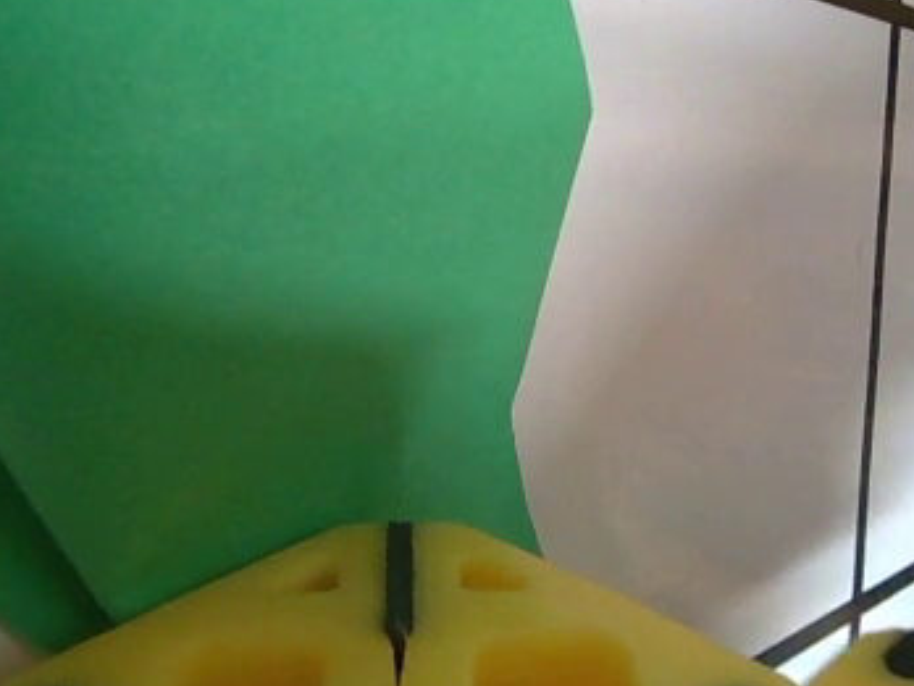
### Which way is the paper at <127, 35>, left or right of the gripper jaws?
left

